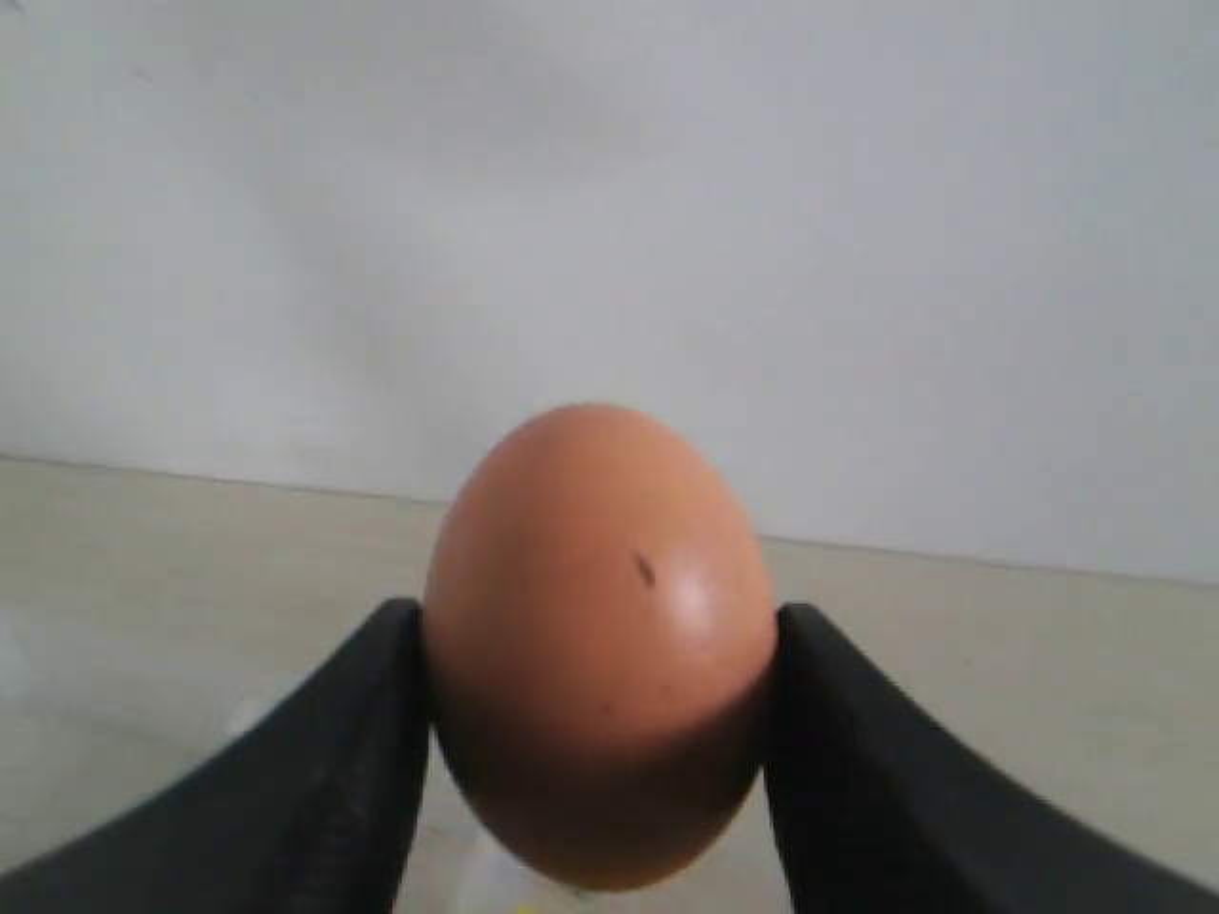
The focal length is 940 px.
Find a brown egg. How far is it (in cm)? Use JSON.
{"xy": [599, 604], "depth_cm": 9.6}
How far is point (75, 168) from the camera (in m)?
0.54
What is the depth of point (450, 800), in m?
0.46
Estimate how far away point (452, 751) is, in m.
0.11
